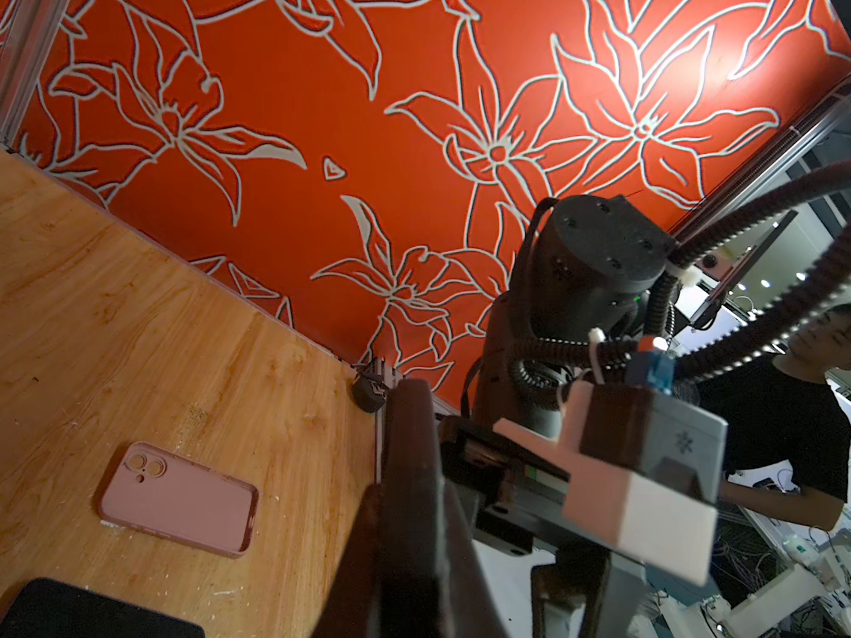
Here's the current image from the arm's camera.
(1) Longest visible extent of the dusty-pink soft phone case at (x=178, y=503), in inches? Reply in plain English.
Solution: The real-world length of the dusty-pink soft phone case at (x=178, y=503) comes to approximately 6.0 inches.
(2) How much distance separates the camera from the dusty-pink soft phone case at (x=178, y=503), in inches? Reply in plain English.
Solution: In camera coordinates, the dusty-pink soft phone case at (x=178, y=503) has a depth of 16.5 inches.
